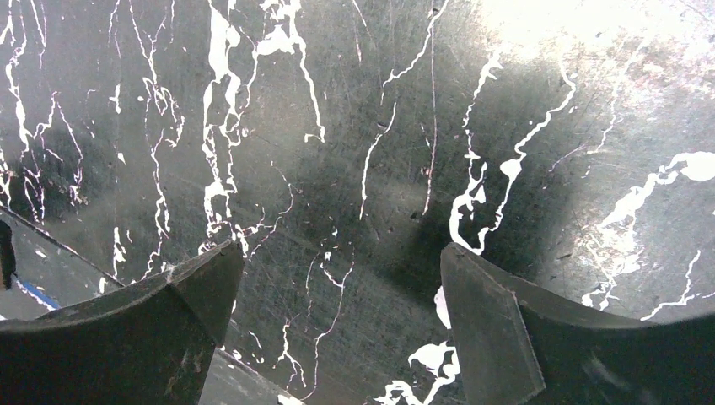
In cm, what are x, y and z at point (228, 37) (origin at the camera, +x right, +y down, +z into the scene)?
(-6.1, -7.8, 16.9)

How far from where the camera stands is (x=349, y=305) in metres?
0.186

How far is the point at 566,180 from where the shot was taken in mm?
131

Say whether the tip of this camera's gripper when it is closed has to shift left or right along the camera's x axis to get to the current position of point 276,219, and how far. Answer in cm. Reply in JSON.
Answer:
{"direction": "left", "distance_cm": 3.4}

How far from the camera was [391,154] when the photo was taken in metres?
0.155

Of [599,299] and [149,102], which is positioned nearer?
[599,299]

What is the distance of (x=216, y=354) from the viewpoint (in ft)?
0.812

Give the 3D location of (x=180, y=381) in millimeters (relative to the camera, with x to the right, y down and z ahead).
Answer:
(-47, 46, 96)

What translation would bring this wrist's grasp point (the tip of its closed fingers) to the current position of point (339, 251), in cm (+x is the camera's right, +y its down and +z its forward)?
(-0.1, 0.4, 3.0)

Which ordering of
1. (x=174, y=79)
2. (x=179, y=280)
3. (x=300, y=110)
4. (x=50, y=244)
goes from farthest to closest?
1. (x=50, y=244)
2. (x=174, y=79)
3. (x=300, y=110)
4. (x=179, y=280)

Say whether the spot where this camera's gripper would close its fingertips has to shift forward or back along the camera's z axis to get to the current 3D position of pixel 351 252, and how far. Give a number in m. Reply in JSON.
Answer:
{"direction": "forward", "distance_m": 0.027}

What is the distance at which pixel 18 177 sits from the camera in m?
0.273

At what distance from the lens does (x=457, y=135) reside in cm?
14.2

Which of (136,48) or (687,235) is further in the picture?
(136,48)

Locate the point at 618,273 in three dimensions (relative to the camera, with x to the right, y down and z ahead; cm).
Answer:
(9.6, 2.5, 13.3)

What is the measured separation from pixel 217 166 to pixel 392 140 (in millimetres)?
99

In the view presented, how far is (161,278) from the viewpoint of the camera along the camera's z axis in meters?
0.101

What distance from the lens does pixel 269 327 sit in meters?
0.214

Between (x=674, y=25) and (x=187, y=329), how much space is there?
16.7 centimetres

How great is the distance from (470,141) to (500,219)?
33 mm

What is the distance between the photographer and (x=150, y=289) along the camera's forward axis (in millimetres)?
91

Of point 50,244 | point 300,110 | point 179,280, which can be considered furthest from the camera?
point 50,244

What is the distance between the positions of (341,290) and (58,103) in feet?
0.711

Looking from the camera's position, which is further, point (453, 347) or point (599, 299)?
point (453, 347)

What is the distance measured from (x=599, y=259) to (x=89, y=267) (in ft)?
1.072

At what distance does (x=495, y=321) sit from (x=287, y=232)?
0.120 metres

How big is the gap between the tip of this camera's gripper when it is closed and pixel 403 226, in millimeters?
32
